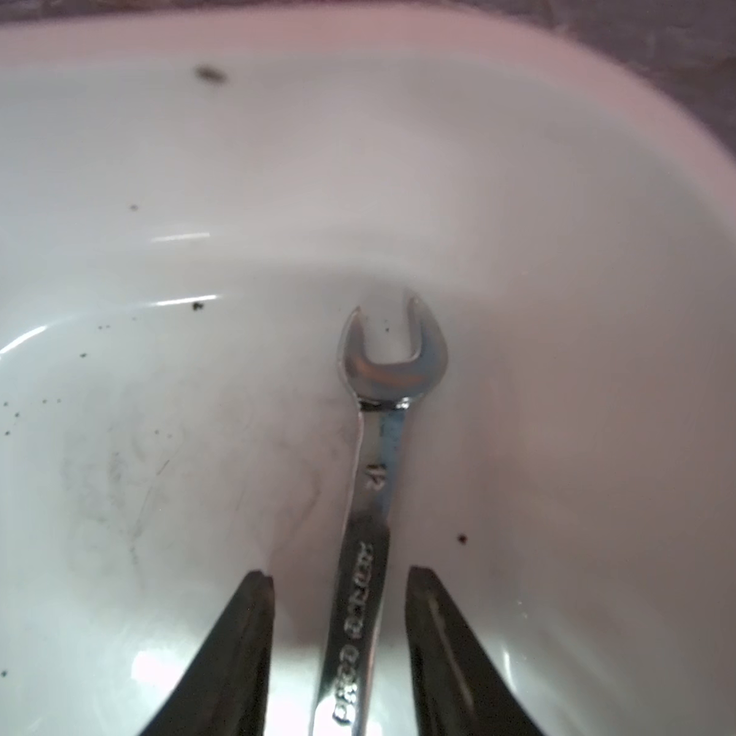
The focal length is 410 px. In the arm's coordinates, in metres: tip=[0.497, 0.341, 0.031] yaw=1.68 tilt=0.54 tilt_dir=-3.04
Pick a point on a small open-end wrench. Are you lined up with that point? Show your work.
Small open-end wrench: at (388, 387)
Spot straight below the gripper: (336, 581)
Gap right in the picture ≈ 0.013 m
Gap up in the picture ≈ 0.046 m
Picture right, in the arm's axes = (cos(yaw), sin(yaw)) = (cos(1.68), sin(1.68)) = (-0.109, 0.994)
Picture up, in the arm's axes = (-sin(yaw), cos(yaw)) = (-0.994, -0.109)
Move = gap right × picture right + gap up × picture up = 0.013 × (-0.109, 0.994) + 0.046 × (-0.994, -0.109) = (-0.047, 0.008) m
New position = tip + move = (0.497, 0.341) + (-0.047, 0.008) = (0.450, 0.349) m
Distance to move = √((-0.047)² + 0.008²) = 0.048 m
Lined up (within 0.02 m)? 0.048 ≥ 0.02, so no
